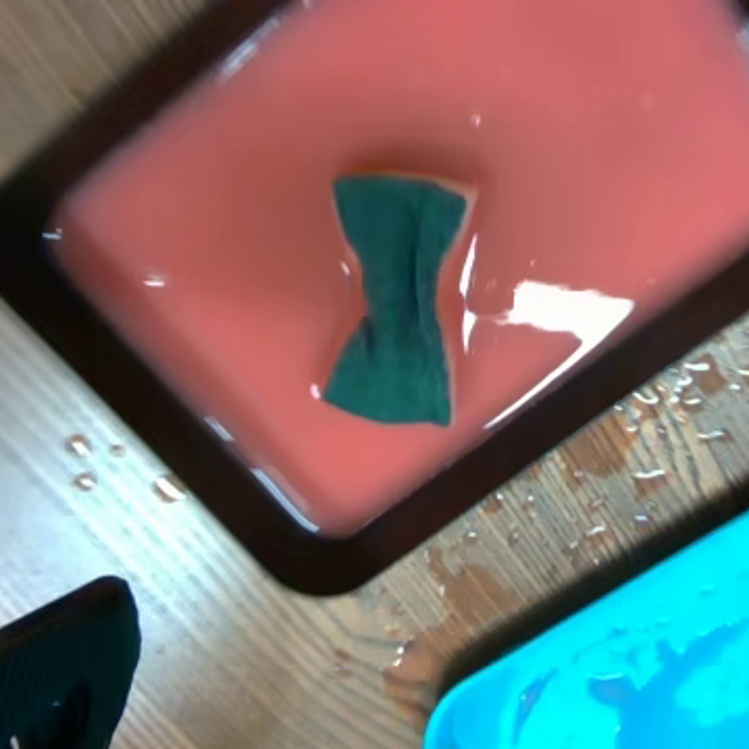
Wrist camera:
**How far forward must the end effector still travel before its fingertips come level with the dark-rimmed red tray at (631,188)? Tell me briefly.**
Roughly 19.0 cm.

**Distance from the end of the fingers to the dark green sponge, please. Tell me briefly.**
roughly 16.0 cm

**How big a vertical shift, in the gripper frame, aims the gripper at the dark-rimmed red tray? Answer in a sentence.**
It's 2.4 cm up.

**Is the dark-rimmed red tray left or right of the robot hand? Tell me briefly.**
Should be right.

